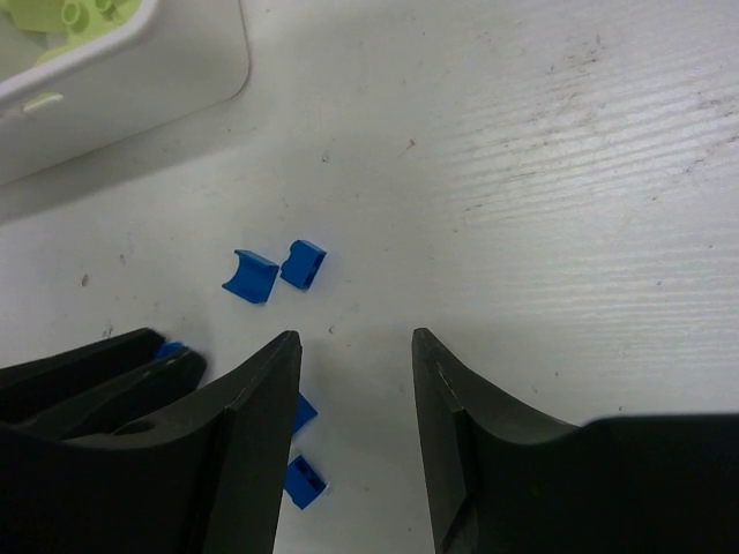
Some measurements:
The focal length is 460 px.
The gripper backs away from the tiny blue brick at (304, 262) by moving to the right.
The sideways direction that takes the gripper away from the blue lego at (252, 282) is right.
